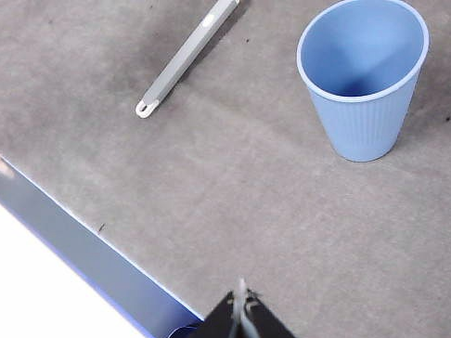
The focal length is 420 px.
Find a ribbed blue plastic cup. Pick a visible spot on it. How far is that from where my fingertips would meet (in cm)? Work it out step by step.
Where the fingertips would meet: at (240, 302), depth ~ 13.4 cm
Ribbed blue plastic cup: at (362, 50), depth ~ 30.8 cm
Forward = object depth - fingertip depth = 30.8 - 13.4 = 17.4 cm
Right of the fingertips ~ 8.9 cm
Down from the fingertips ~ -15.1 cm
Straight-line distance = sqrt(forward**2 + right**2 + down**2) = sqrt(17.4**2 + 8.9**2 + (-15.1)**2) = 24.7 cm
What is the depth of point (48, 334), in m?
0.417
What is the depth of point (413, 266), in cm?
31.9
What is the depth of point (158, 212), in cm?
40.2
